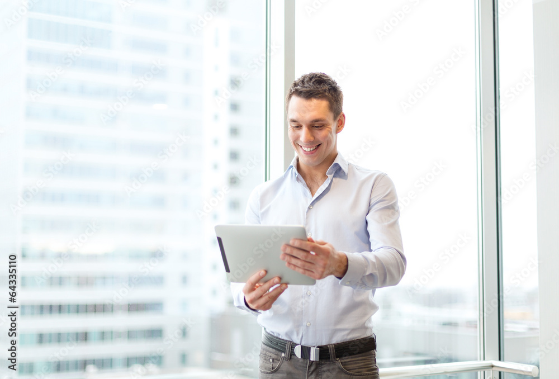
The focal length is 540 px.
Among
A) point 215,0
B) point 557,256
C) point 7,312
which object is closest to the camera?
point 7,312

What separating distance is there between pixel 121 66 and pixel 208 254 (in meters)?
0.93

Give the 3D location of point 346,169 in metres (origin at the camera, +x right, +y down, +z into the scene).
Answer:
(0.25, -0.07, 1.99)

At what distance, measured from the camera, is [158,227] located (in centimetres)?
239

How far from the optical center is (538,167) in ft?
10.5

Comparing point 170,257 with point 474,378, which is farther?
point 474,378

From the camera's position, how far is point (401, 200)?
10.6 ft

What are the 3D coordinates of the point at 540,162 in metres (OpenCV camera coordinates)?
(1.56, -0.16, 3.20)

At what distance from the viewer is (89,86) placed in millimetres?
2301

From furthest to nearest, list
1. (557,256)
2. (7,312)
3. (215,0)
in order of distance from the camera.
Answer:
(557,256)
(215,0)
(7,312)

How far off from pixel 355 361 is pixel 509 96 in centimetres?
241

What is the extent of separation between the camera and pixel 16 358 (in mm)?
2084

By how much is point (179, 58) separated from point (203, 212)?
73 cm

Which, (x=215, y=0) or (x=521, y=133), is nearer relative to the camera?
(x=215, y=0)

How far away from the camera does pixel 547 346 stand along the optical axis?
3094mm

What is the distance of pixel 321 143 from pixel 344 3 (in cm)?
137

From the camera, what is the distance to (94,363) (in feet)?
7.27

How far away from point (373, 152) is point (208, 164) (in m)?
1.05

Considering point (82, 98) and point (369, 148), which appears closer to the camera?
point (82, 98)

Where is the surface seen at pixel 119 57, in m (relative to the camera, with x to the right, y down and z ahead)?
(-0.70, -0.58, 2.37)

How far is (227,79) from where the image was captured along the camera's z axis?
263 centimetres

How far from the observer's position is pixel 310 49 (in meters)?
2.82

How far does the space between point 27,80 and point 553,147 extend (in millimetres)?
2807
